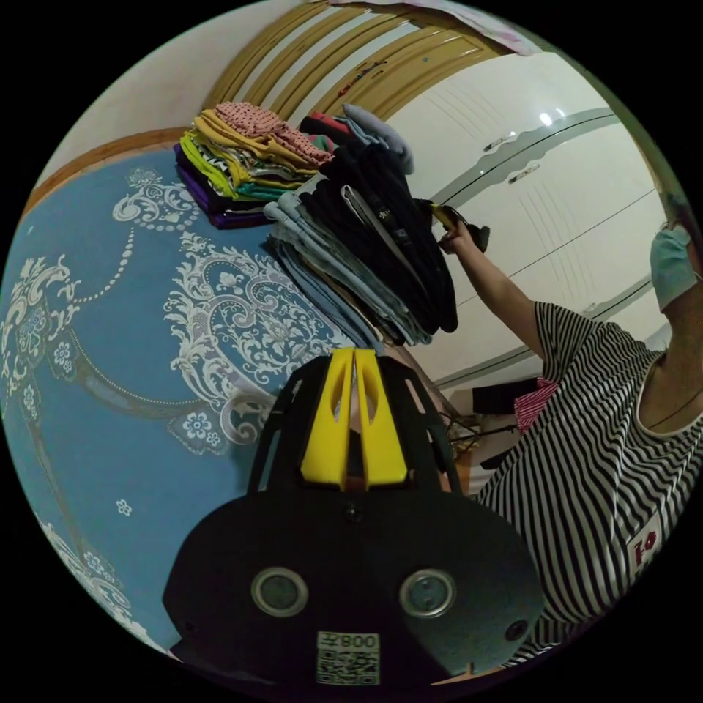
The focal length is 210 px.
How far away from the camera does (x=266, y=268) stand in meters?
0.648

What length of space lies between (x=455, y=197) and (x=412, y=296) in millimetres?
1161

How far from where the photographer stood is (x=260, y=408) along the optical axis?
476mm

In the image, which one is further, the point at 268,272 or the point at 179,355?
the point at 268,272

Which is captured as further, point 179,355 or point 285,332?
point 285,332

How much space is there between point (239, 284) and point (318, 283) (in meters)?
0.266

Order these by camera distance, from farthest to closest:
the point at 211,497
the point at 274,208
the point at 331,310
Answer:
the point at 331,310, the point at 274,208, the point at 211,497

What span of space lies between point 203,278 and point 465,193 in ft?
5.162

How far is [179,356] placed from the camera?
379 millimetres

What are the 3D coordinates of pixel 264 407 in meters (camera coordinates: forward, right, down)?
(0.485, -0.226, 0.123)

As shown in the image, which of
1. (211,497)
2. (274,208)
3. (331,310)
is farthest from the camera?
(331,310)

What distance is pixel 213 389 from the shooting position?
1.357 ft

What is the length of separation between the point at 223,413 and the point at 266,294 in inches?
15.45

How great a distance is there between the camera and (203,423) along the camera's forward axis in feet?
1.224

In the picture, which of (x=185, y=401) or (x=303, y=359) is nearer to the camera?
(x=185, y=401)

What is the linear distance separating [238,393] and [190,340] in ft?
0.587

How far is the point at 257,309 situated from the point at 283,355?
0.532ft

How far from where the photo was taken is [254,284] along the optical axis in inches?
23.31

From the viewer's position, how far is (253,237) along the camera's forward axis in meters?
0.647

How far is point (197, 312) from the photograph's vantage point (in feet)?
1.436

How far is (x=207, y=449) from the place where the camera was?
357mm

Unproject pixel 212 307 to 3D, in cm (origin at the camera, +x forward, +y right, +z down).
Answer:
(47.1, -38.2, -13.6)

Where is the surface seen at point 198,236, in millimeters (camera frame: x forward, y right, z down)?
(487, -507, -399)
